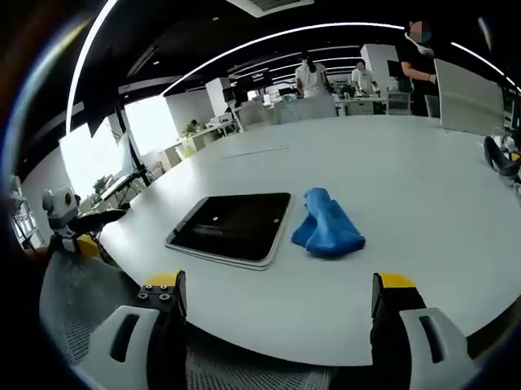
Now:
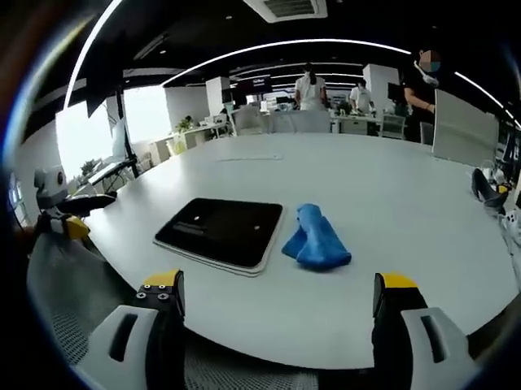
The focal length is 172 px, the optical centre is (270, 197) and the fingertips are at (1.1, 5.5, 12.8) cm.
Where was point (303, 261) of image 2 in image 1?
[312, 249]
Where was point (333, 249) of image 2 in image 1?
[345, 234]
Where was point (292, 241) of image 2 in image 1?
[301, 229]
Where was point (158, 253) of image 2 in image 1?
[170, 256]
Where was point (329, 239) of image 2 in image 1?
[340, 223]
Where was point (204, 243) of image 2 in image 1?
[214, 241]
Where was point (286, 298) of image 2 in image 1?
[297, 290]
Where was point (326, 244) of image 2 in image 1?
[337, 229]
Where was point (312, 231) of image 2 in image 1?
[321, 216]
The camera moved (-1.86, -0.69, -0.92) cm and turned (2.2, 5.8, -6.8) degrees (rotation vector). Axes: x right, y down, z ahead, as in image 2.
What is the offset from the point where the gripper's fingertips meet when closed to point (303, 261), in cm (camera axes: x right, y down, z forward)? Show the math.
In image 1: (312, 249)
Lens distortion: small
With the camera's turn undone = (312, 249) rotated by (-2.2, -5.8, 6.8) degrees = (288, 259)
Parallax in x = 288 − 303 = -15 px
Pixels from centre = 288 − 270 = 18 px
Depth = (focal length × move right − pixels from centre × move ahead) / parallax = (172 × (-1.86) − 18 × (-0.92)) / (-15) = (-319.92 − (-16.56)) / (-15) = -303.36 / (-15) = 20.2 cm
Right of the camera ≈ 4.2 cm
Down from the camera ≈ 8.0 cm
Offset = (right, down, depth) − fingertips = (4.2, 8.0, 20.2) − (1.1, 5.5, 12.8) = (3.1, 2.5, 7.4) cm
If I closed now, would that point be between the fingertips? no
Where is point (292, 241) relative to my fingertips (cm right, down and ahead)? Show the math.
In image 1: (301, 229)
Lens distortion: small
With the camera's turn undone = (301, 229) rotated by (-2.2, -5.8, 6.8) degrees = (279, 238)
Parallax in x = 279 − 292 = -13 px
Pixels from centre = 279 − 270 = 9 px
Depth = (focal length × move right − pixels from centre × move ahead) / parallax = (172 × (-1.86) − 9 × (-0.92)) / (-13) = (-319.92 − (-8.28)) / (-13) = -311.64 / (-13) = 24.0 cm
Right of the camera ≈ 3.2 cm
Down from the camera ≈ 6.4 cm
Offset = (right, down, depth) − fingertips = (3.2, 6.4, 24.0) − (1.1, 5.5, 12.8) = (2.1, 0.9, 11.2) cm
If I closed now, would that point be between the fingertips? no
